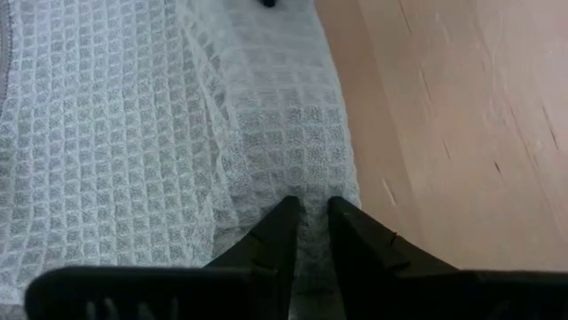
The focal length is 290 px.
Estimate the distance from the camera to the spot at pixel (161, 225).

11.4 centimeters

From the camera, how far is the grey towel at (306, 192)?

10.5 centimeters

How far is the spot at pixel (400, 26) from me, looking through this camera?

12.1 centimeters

